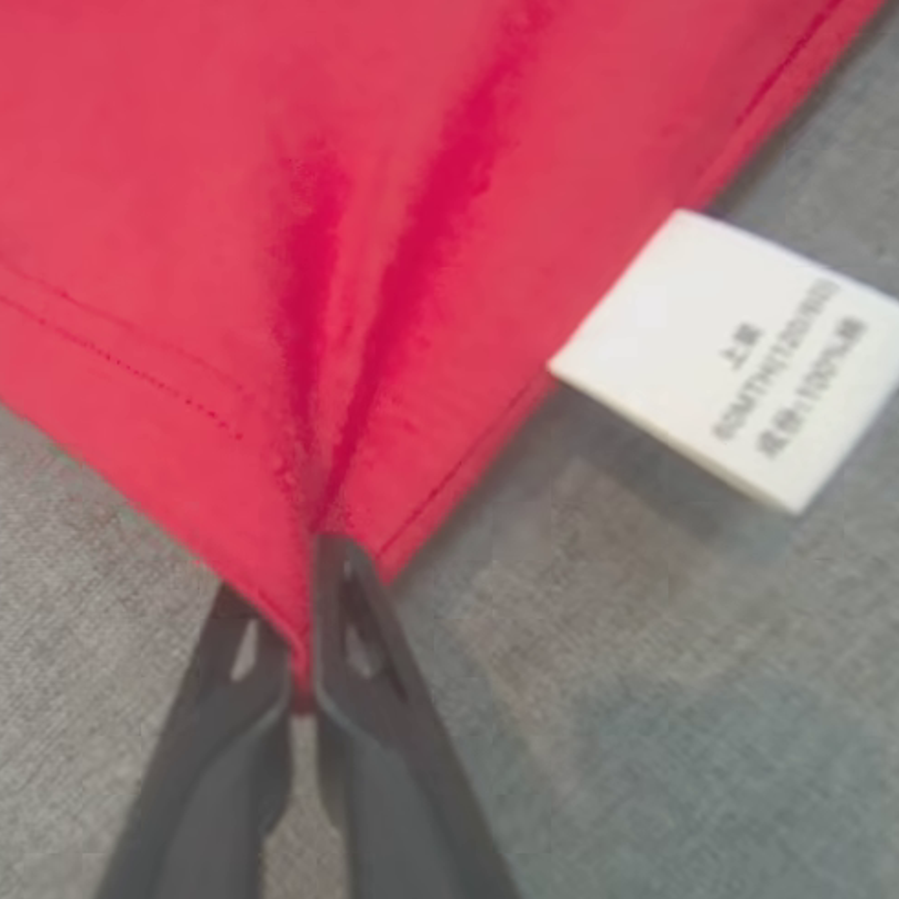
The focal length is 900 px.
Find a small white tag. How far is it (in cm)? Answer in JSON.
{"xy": [735, 350], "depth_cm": 10.0}
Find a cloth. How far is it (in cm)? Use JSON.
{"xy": [238, 94], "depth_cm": 15.2}
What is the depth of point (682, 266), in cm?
10.6
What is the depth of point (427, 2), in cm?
14.6
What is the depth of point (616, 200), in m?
0.126
